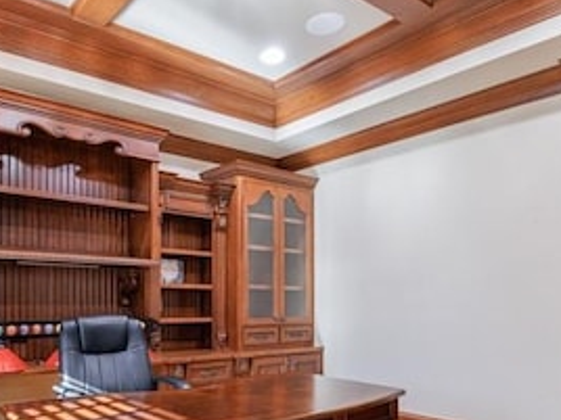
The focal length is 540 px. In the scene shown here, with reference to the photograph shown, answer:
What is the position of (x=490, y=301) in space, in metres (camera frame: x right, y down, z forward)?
(1.43, 0.67, 3.85)

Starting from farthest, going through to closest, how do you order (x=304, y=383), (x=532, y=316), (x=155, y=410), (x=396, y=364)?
1. (x=396, y=364)
2. (x=532, y=316)
3. (x=304, y=383)
4. (x=155, y=410)

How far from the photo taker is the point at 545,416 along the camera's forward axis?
3464 mm

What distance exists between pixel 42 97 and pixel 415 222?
285 centimetres

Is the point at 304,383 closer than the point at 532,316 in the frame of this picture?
Yes

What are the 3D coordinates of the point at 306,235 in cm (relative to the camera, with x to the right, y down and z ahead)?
(21, 27, 504)

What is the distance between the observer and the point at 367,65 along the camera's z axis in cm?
394

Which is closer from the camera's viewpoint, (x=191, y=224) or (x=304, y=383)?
(x=304, y=383)

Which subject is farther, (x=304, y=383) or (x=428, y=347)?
(x=428, y=347)

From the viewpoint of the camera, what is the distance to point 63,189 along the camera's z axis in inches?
146

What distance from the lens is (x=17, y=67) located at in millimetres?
3189

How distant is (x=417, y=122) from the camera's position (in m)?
4.26

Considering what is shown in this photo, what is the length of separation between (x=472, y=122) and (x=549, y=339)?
1572 mm

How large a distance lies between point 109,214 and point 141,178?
1.17 ft

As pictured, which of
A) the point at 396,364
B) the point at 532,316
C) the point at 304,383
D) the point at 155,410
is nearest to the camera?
the point at 155,410

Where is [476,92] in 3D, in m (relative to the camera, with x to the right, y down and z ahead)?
(1.24, -0.71, 3.86)

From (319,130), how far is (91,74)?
1.81 m

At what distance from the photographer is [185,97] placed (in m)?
4.02

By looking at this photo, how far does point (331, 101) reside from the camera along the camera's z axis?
4242 millimetres

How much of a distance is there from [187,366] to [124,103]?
6.27 ft

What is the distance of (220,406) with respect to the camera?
216 centimetres

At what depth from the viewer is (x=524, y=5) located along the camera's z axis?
3.25 meters

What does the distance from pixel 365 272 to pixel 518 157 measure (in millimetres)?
1442
